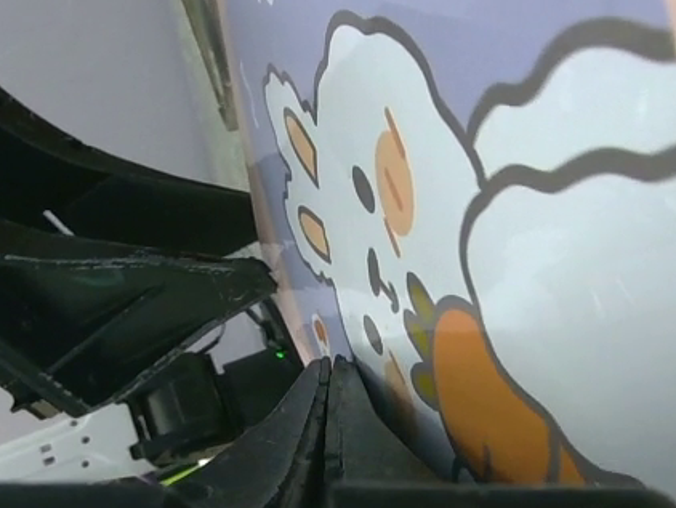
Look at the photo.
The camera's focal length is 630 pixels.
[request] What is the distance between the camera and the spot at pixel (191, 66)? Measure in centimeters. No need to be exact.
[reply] 64 cm
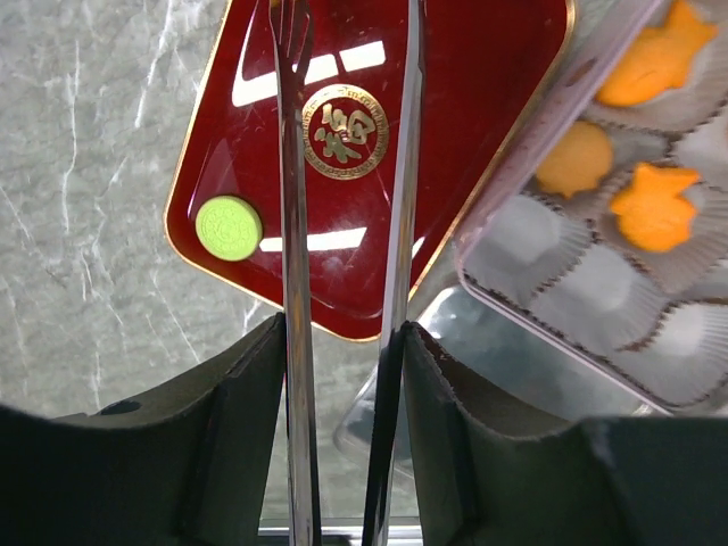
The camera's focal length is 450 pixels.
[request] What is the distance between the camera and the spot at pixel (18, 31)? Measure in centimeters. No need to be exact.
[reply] 27 cm
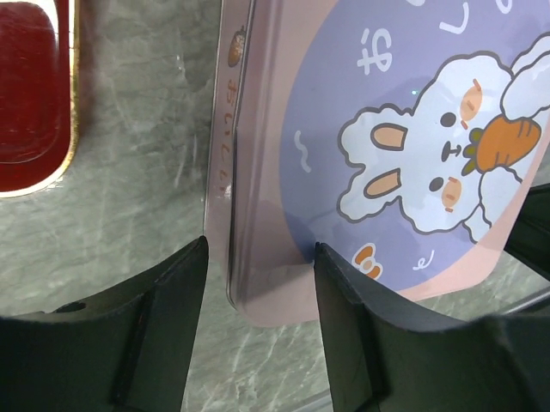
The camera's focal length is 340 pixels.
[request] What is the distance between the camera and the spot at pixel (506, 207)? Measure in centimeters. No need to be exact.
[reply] 20 cm
